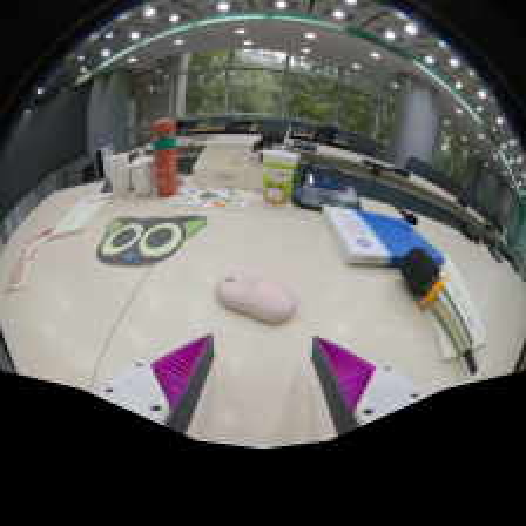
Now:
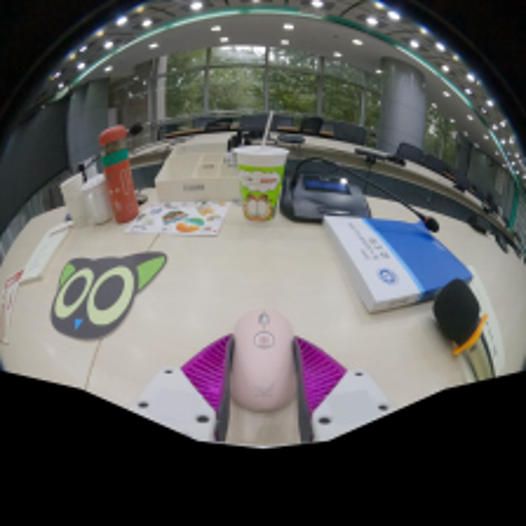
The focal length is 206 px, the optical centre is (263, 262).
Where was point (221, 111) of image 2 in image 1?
[239, 113]
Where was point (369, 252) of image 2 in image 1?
[353, 228]
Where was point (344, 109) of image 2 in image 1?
[360, 120]
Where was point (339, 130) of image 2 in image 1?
[352, 141]
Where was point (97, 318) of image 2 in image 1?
[149, 252]
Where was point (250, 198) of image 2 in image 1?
[270, 186]
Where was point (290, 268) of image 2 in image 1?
[295, 233]
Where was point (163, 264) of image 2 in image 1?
[203, 223]
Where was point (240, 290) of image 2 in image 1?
[261, 241]
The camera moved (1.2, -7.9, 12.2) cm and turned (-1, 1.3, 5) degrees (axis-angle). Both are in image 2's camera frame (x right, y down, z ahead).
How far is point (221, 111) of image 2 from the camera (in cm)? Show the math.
In image 1: (239, 113)
Lens distortion: too large to triangulate
Depth by eye ≈ 373.4 cm
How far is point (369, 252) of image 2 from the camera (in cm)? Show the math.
In image 1: (353, 228)
Lens distortion: too large to triangulate
Depth by eye ≈ 28.3 cm
